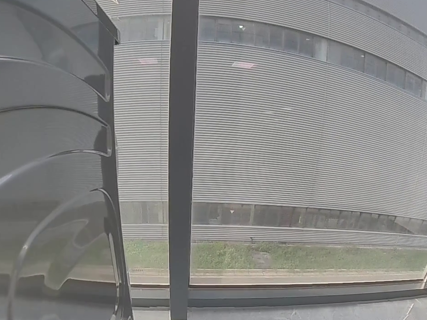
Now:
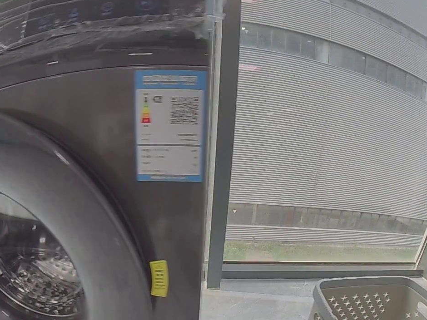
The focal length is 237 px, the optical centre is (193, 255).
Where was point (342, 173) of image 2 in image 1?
[340, 177]
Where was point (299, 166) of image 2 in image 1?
[285, 170]
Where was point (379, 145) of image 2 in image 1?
[386, 143]
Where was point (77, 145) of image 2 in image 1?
out of view
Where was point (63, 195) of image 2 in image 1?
out of view
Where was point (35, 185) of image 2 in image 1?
out of view
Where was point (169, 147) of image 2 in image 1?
out of view
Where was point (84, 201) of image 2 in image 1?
out of view
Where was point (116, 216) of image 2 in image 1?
out of view
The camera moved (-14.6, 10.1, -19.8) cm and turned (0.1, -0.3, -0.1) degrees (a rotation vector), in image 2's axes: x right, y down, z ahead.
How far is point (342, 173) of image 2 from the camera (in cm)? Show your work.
In image 1: (340, 177)
Lens distortion: too large to triangulate
Depth by eye ≈ 101.4 cm
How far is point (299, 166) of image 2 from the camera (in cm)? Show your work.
In image 1: (285, 170)
Lens distortion: too large to triangulate
Depth by eye ≈ 100.3 cm
